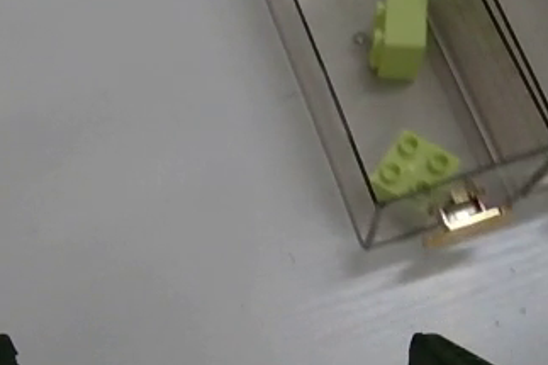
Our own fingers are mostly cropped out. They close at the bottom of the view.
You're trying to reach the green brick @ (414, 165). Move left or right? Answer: right
